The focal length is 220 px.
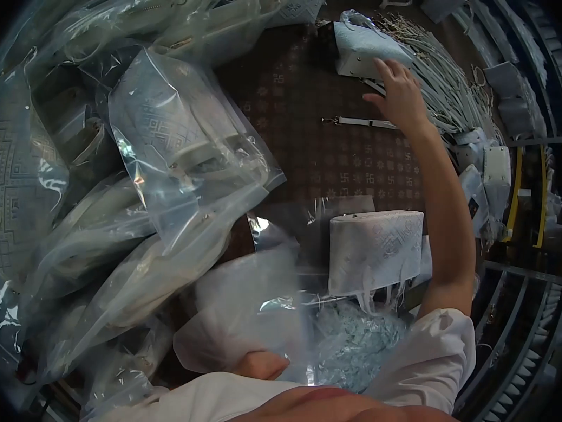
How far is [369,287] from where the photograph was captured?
345mm

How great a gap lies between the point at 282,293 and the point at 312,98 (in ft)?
1.236

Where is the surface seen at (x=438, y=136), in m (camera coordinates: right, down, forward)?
(0.223, -0.106, 0.233)

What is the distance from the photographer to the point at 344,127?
410 millimetres

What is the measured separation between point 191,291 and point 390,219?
367 mm

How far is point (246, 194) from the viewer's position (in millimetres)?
188

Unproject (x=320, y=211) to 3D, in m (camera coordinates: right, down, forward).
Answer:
(0.072, 0.000, 0.395)

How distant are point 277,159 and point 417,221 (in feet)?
0.942

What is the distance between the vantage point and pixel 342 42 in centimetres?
32.5

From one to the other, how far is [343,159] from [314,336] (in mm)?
367

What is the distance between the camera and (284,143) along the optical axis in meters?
0.386

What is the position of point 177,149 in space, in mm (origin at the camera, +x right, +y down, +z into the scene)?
(-94, -55, 174)

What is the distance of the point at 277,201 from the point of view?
38.3cm

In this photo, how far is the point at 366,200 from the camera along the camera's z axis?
0.424m

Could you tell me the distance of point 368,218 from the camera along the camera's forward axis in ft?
1.093

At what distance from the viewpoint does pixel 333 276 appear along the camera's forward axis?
357mm

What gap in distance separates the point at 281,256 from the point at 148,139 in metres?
0.259
